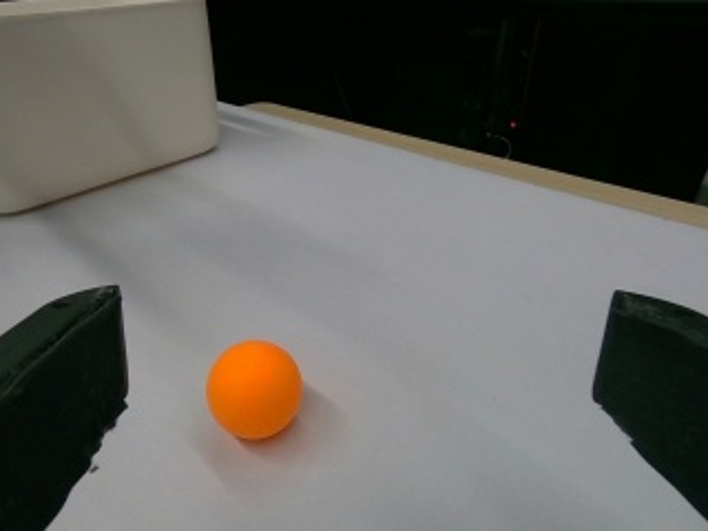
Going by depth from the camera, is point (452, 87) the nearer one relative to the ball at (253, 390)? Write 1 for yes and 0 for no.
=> 0
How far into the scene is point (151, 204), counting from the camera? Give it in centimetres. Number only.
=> 40.4
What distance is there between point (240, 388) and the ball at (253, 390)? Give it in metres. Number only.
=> 0.005
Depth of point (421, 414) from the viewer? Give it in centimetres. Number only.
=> 21.7
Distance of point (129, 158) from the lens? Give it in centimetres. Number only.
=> 43.3
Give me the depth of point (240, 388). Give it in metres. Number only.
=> 0.182
